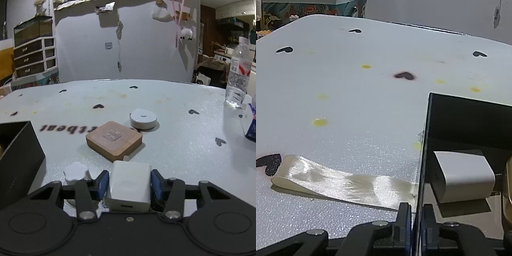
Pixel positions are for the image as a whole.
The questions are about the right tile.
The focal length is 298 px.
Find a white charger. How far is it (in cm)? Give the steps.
Position in the image: (463, 176)
Opposite edges: (460, 152), (460, 202)
Apparent size = 202 - 152 = 50 px
Actual size ≈ 3.9 cm
Depth = focal length * actual size / apparent size = 298 * 3.9 / 50 = 23.2 cm
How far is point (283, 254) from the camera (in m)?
0.074
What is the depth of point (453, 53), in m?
0.512
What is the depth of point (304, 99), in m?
0.328
